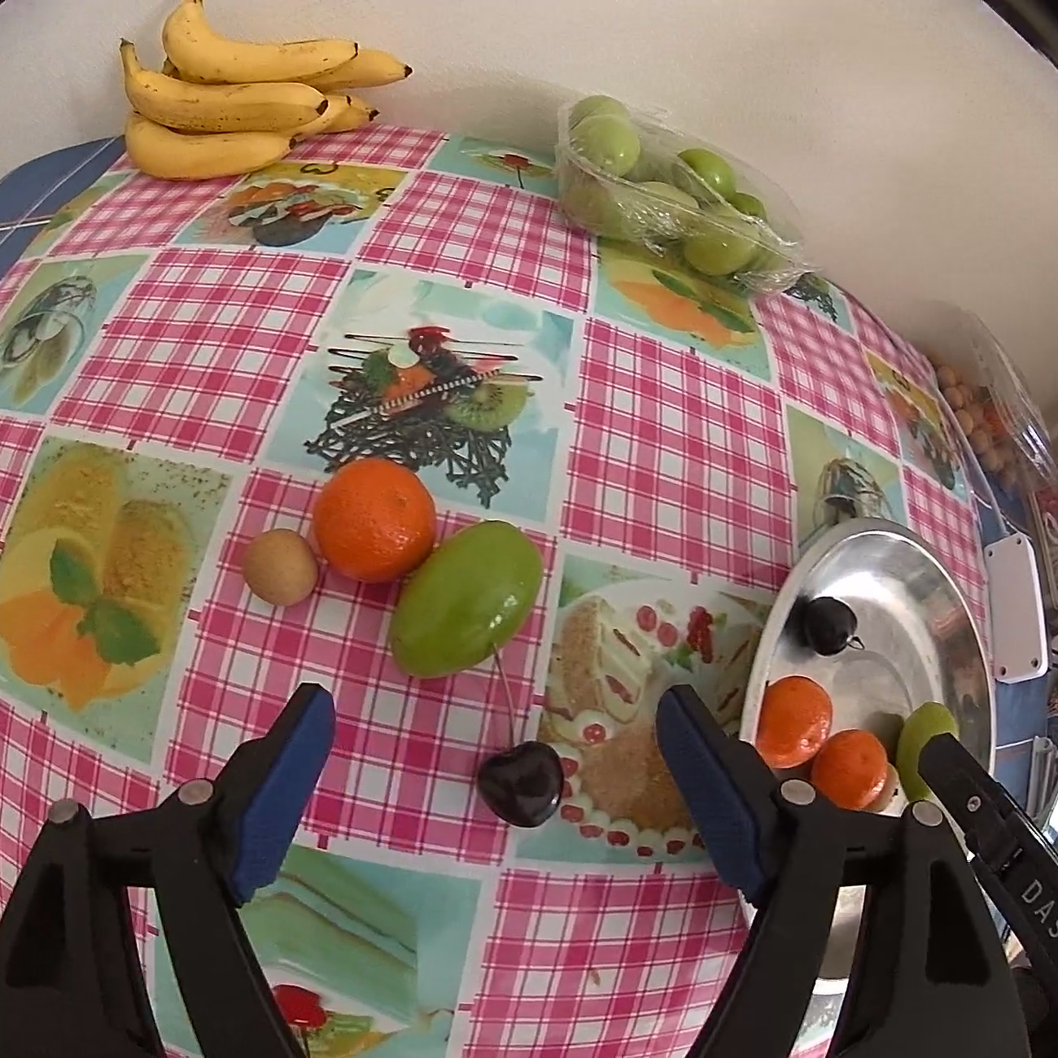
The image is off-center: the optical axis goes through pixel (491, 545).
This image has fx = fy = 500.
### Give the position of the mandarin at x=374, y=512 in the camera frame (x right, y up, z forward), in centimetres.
-3.5, 1.4, 14.6

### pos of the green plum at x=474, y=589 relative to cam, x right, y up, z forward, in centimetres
-0.5, -0.9, 14.6

